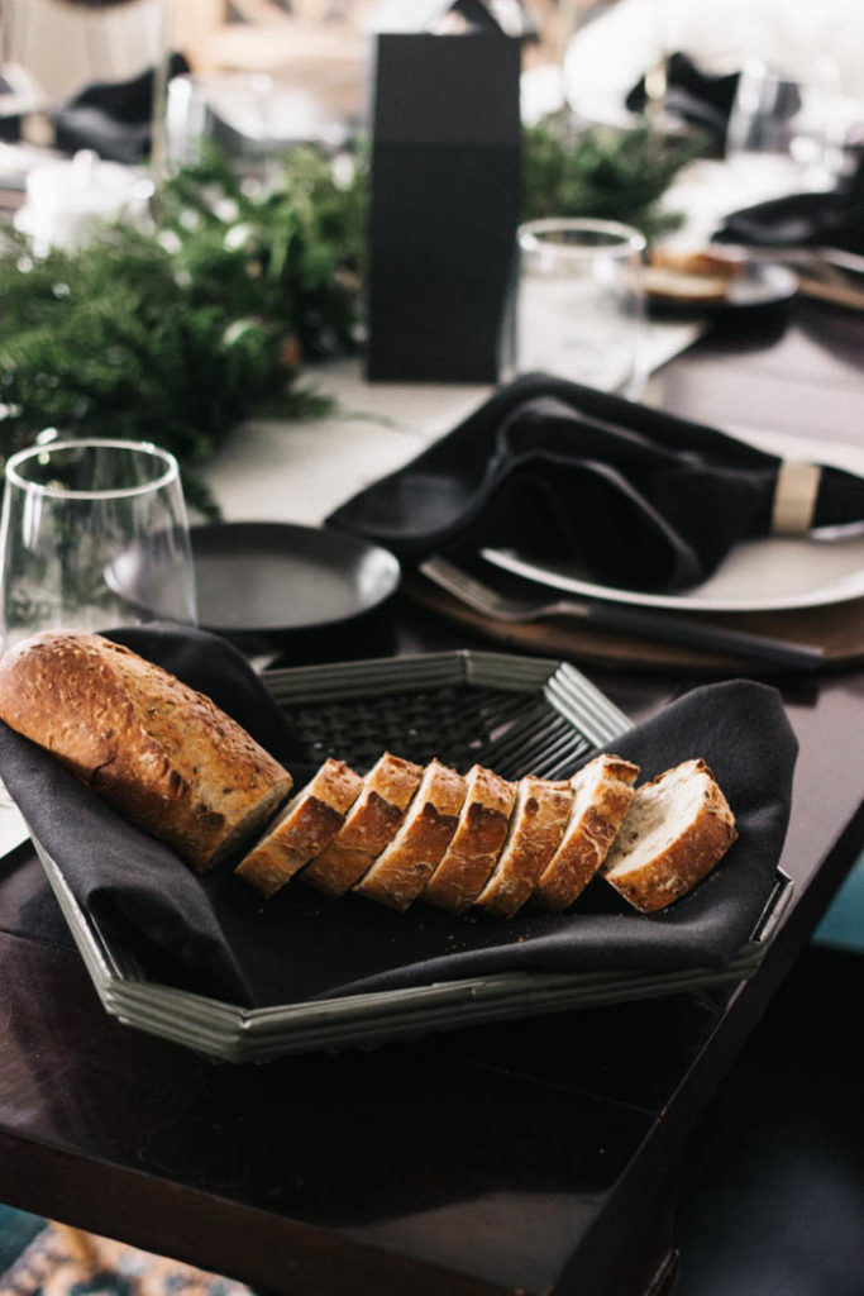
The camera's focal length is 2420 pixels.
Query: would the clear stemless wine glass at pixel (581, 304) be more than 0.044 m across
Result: yes
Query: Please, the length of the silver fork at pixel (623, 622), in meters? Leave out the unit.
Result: 0.20
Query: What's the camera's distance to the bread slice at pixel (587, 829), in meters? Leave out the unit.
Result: 0.93
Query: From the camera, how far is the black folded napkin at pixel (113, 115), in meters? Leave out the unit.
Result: 2.59
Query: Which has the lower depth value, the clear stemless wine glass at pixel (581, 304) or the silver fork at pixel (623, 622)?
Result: silver fork
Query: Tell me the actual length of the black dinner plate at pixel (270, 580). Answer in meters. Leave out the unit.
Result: 0.14
